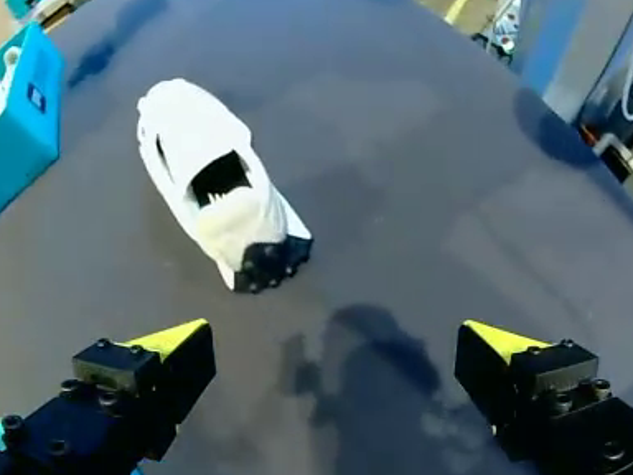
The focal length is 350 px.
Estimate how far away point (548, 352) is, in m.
0.073
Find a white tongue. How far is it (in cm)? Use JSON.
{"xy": [239, 218], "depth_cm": 23.7}
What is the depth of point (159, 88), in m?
0.337
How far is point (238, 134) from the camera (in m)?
0.296
